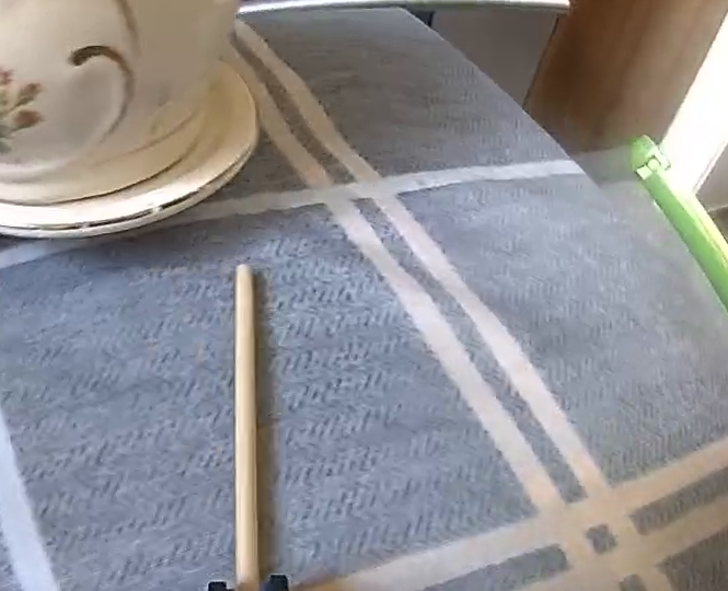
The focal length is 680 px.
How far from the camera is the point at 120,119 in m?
0.138

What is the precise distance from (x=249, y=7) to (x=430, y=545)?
0.496 metres

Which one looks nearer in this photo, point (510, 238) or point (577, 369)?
point (577, 369)

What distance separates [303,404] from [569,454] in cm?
6.8

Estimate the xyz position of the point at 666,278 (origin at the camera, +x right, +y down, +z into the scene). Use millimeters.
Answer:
(105, -10, 218)

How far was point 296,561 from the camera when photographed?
0.129 metres

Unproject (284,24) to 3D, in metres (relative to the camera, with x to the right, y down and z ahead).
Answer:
(-0.030, -0.118, 0.273)

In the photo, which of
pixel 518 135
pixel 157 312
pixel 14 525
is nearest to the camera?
pixel 14 525

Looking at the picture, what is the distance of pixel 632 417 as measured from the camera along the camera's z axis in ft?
0.572

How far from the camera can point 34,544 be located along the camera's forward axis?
11.9 centimetres

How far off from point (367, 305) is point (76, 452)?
0.084 metres

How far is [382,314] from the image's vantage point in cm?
17.9

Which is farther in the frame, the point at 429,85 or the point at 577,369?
the point at 429,85

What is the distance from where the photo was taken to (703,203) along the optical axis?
3.957 ft

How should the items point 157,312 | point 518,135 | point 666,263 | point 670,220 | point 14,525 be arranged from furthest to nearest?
point 518,135 → point 666,263 → point 157,312 → point 670,220 → point 14,525

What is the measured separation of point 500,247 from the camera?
0.680 feet

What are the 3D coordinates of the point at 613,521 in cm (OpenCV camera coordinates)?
(6.3, 5.2, 15.2)

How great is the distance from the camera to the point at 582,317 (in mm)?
196

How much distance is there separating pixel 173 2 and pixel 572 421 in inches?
5.36

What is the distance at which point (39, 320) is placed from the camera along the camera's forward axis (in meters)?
0.155

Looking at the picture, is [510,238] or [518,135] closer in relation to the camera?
[510,238]

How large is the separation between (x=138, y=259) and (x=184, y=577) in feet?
0.289

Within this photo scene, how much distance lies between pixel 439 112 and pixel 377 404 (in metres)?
0.136
